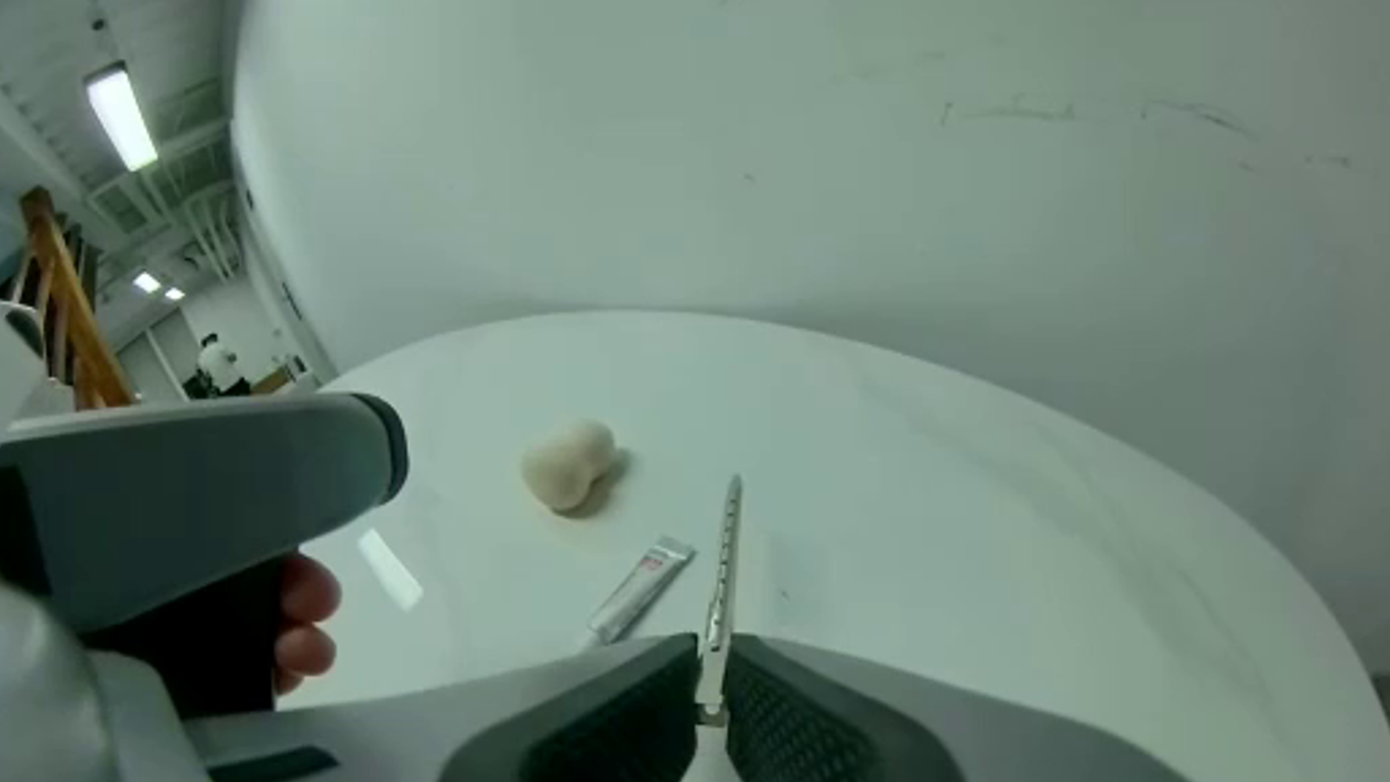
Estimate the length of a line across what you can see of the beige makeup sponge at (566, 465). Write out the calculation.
Actual size ~ 5.4 cm
Edge pixels: (536, 496), (605, 427)
Size in pixels = sqrt((605 - 536)**2 + (496 - 427)**2) = 98 px
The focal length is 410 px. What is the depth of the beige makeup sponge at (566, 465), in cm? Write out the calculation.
Distance = focal length * actual size / size in pixels = 410 * 5.4 / 98 = 22.6 cm
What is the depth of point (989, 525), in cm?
17.9
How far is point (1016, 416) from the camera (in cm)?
22.6
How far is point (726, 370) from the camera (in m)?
0.322
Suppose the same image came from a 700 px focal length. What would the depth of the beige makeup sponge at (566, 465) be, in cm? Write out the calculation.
Distance = focal length * actual size / size in pixels = 700 * 5.4 / 98 = 38.6 cm
